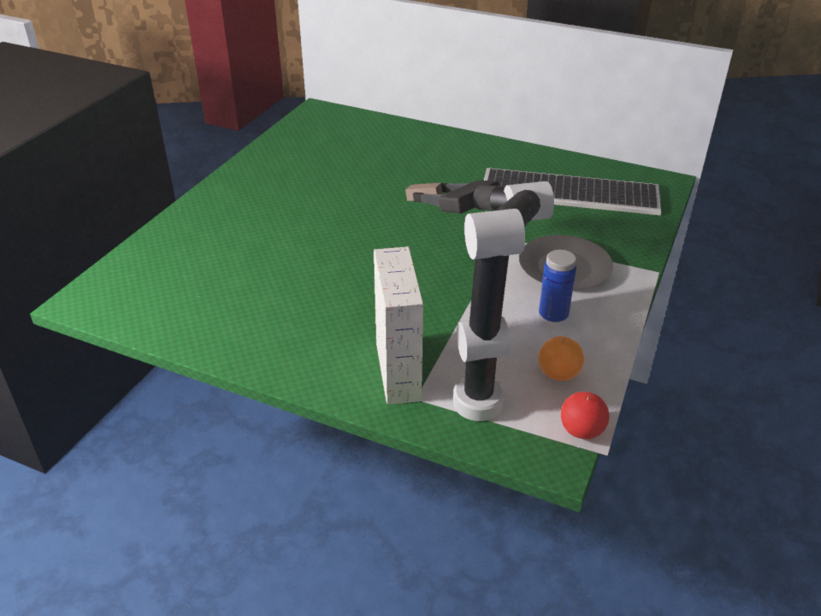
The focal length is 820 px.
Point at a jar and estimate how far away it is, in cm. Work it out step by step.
Location: (558, 286)
Opposite edges: (552, 320), (563, 249)
Size in the image = √((563 - 552)² + (320 - 249)²) = 72 px
True size ≈ 14.7 cm
Depth = focal length · true size / size in the image = 820 · 14.7 / 72 = 167.4 cm
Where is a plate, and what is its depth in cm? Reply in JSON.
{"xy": [585, 251], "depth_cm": 182.4}
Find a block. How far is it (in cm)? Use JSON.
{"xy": [423, 189], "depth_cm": 166.2}
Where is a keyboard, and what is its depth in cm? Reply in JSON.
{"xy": [588, 191], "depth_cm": 201.6}
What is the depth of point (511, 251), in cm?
120.7
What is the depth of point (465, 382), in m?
1.424
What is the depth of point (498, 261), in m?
1.223
